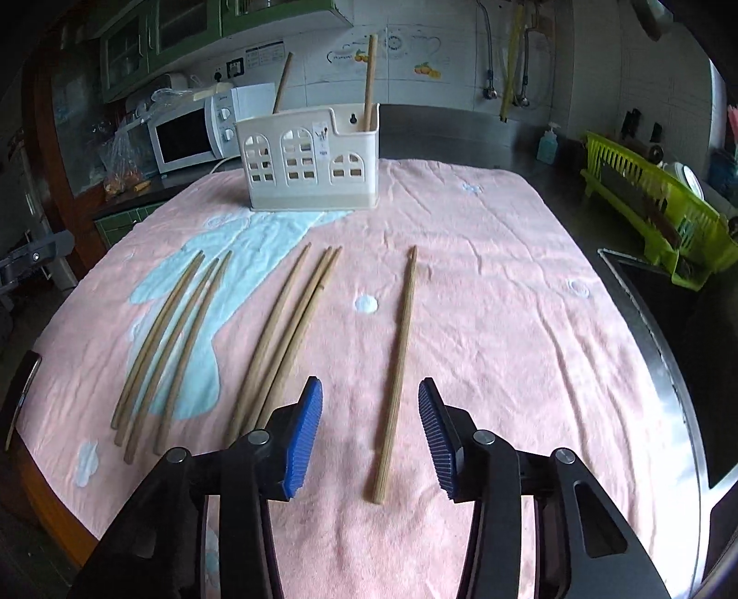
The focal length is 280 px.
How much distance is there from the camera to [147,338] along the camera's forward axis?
0.214 meters

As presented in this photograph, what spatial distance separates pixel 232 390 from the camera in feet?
0.596

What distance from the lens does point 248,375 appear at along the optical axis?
0.186 m

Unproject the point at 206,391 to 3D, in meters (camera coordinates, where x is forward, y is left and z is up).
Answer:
(0.180, 0.119, -0.058)

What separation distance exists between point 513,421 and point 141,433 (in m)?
0.265

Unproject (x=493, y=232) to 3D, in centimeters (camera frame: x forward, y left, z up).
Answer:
(31.9, -15.6, 10.1)

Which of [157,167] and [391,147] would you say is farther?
[157,167]

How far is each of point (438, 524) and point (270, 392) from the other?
13.2 cm

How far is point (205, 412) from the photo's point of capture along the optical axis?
168 millimetres

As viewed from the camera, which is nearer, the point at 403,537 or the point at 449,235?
the point at 403,537

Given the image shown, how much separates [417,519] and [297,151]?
0.387 m

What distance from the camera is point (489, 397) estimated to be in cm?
17.1

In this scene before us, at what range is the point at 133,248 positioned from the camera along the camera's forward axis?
0.346 meters

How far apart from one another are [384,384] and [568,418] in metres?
0.135

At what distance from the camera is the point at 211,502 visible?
4.80 inches

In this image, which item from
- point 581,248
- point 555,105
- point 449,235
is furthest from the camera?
point 555,105

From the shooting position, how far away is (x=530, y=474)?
62 mm

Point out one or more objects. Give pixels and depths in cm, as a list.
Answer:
- lone chopstick (397, 368): 18.8 cm
